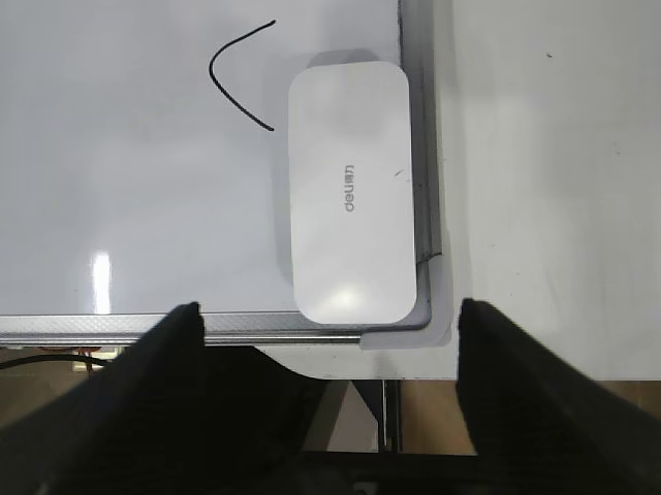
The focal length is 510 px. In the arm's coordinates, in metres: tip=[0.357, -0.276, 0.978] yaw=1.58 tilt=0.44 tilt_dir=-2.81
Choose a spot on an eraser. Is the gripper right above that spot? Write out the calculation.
Eraser: at (354, 223)
Where the gripper would land: (361, 279)
Offset right in the picture ~ -0.003 m
Offset up in the picture ~ 0.027 m
Picture right, in the arm's axes = (cos(yaw), sin(yaw)) = (cos(1.58), sin(1.58)) = (-0.009, 1.000)
Picture up, in the arm's axes = (-sin(yaw), cos(yaw)) = (-1.000, -0.009)
Move = offset right * picture right + offset up * picture up = -0.003 * (-0.009, 1.000) + 0.027 * (-1.000, -0.009) = (-0.027, -0.003) m
New position = tip + move = (0.357, -0.276) + (-0.027, -0.003) = (0.330, -0.279) m
Distance to move = sqrt((-0.027)**2 + (-0.003)**2) = 0.027 m
Lined up (within 0.02 m)? 0.027 >= 0.02, so no
